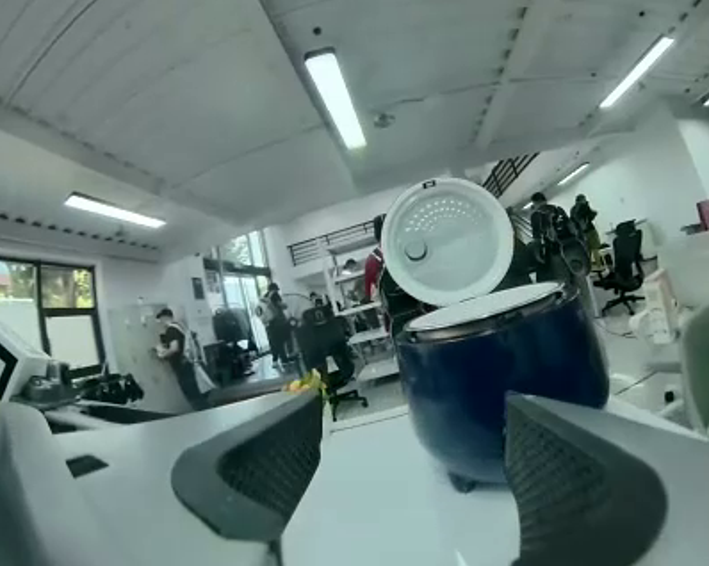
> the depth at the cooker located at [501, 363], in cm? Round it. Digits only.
23
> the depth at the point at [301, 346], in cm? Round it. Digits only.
264
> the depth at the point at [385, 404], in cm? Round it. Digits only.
264
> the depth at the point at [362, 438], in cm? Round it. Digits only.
53
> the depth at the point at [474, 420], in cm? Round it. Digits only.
25
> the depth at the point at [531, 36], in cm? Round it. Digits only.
145
